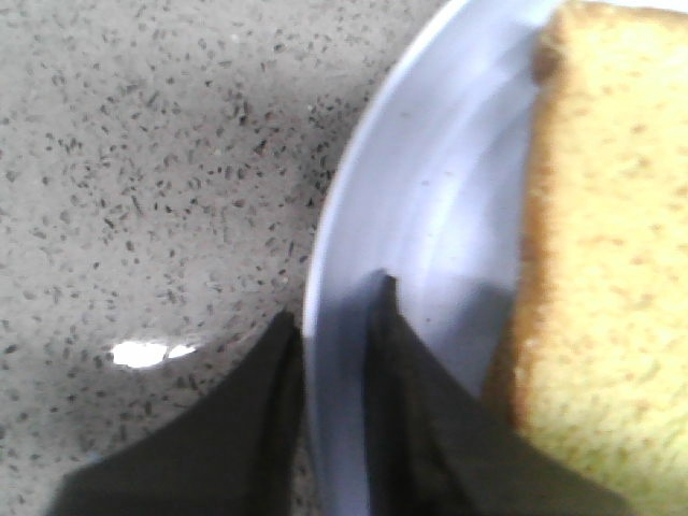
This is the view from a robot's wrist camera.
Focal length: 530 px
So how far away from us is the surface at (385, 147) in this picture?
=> That's 5.1 in.
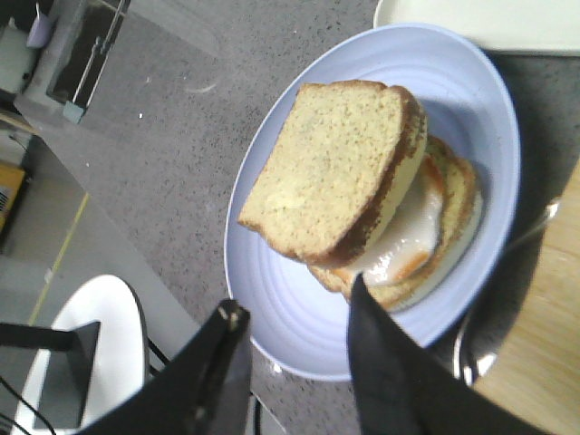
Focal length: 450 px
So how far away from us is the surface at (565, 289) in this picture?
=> That's 7.4 in.
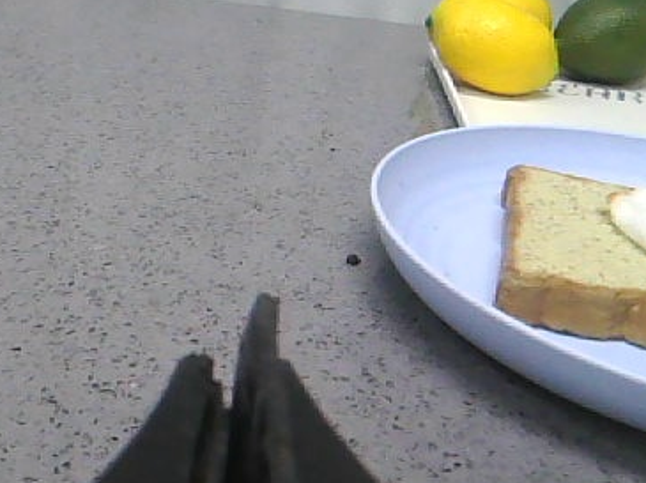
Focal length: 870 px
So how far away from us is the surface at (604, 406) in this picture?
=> That's 10.0 in.
